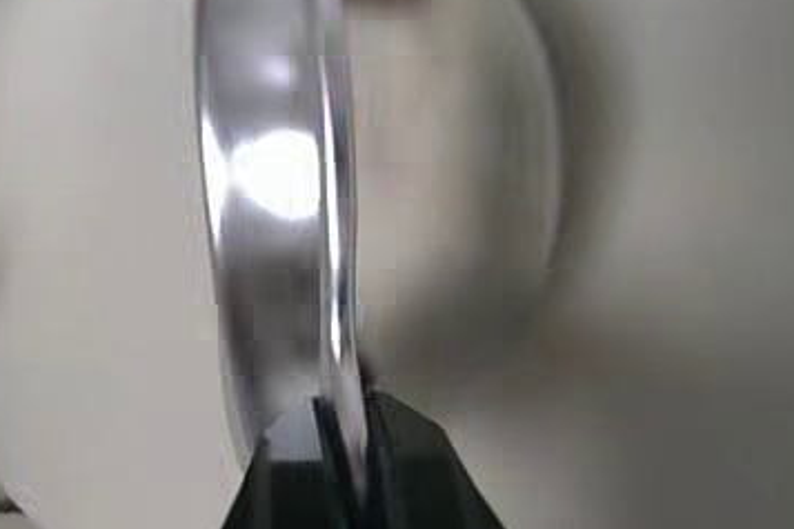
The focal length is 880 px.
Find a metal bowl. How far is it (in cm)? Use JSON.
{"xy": [374, 74], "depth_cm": 21.0}
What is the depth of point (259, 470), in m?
0.088
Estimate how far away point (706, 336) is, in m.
0.157
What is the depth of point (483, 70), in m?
0.184
